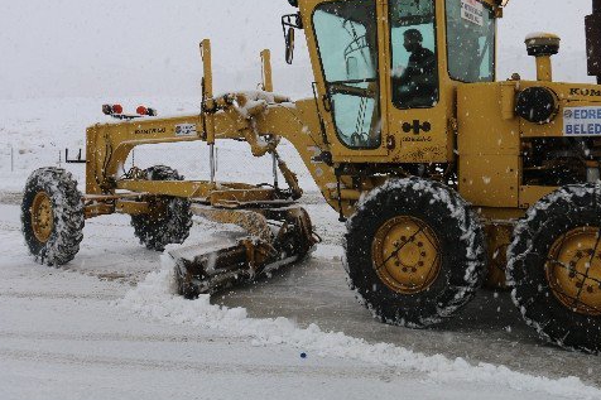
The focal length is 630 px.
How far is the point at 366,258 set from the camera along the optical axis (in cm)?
505

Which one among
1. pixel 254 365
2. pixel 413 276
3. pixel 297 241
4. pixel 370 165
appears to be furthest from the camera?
pixel 297 241

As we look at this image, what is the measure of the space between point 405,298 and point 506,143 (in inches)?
56.9

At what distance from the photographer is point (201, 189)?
729cm

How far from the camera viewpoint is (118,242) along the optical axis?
9.38m

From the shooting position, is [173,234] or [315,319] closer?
[315,319]

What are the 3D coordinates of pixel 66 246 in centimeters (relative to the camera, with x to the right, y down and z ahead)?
(-279, 56, 737)

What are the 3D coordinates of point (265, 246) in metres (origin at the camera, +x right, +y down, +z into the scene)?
(-0.37, 0.49, 6.61)

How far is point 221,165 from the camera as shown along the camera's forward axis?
25.4 m

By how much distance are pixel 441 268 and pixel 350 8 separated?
7.94 feet

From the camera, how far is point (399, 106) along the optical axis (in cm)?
540

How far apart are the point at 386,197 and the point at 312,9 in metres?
1.99

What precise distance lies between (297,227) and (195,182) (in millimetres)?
1341

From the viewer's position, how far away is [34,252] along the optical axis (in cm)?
773

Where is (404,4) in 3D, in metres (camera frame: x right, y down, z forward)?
(0.88, -1.65, 5.27)

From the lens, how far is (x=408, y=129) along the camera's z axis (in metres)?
5.36

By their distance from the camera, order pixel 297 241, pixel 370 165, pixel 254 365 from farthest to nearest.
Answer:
pixel 297 241, pixel 370 165, pixel 254 365

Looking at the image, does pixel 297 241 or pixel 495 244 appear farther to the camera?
pixel 297 241

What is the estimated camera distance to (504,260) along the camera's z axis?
5078 millimetres

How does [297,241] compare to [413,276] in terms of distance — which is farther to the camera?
[297,241]

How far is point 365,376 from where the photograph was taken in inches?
154

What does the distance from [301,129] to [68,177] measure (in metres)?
3.14

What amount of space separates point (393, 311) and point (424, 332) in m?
0.28
